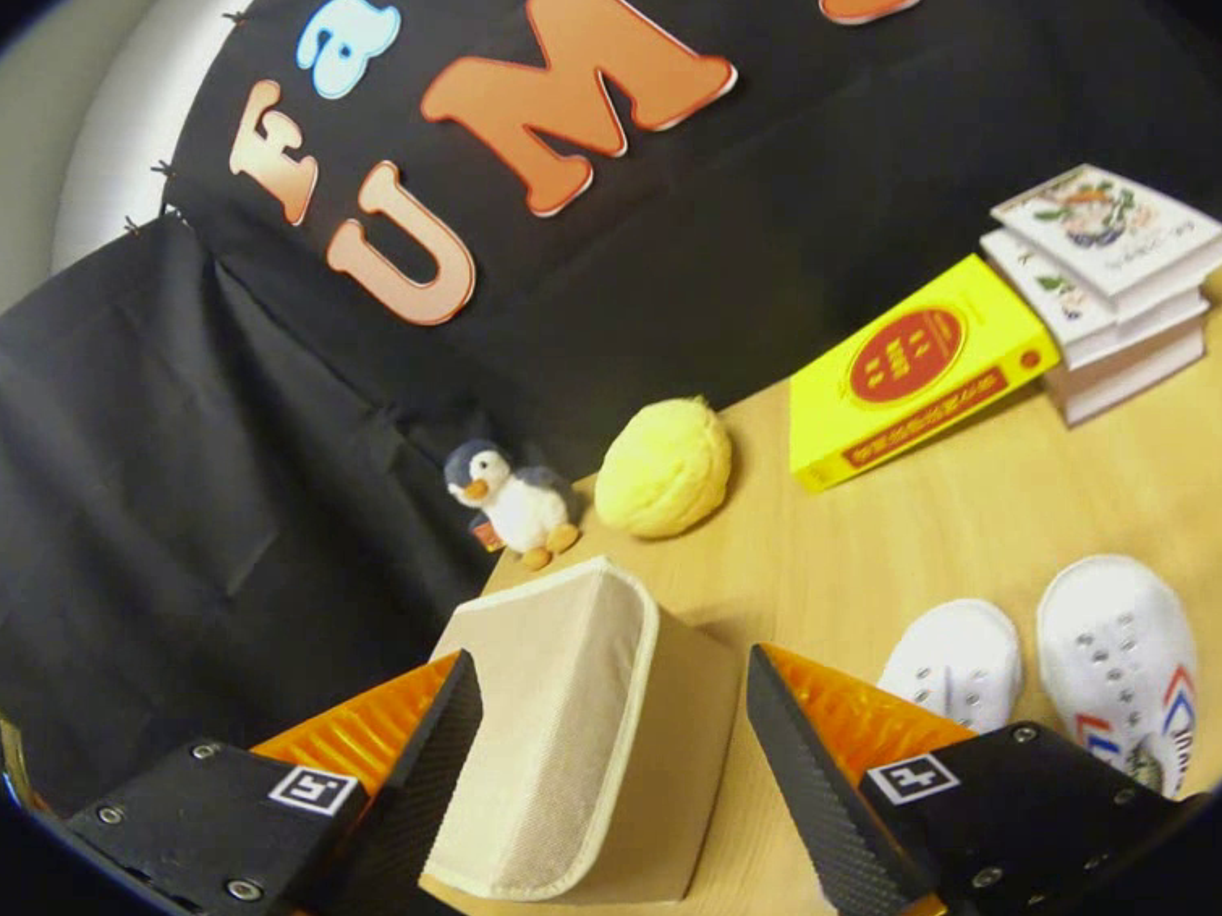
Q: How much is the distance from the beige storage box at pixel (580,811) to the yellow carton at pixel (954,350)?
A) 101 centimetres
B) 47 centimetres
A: B
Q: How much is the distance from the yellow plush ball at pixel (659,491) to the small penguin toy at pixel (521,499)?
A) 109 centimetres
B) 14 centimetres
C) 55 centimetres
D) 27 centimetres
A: D
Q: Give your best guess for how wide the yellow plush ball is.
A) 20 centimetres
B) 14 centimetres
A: B
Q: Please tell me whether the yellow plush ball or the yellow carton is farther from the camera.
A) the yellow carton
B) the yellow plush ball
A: B
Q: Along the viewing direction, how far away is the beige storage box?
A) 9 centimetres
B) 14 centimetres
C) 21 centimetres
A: C
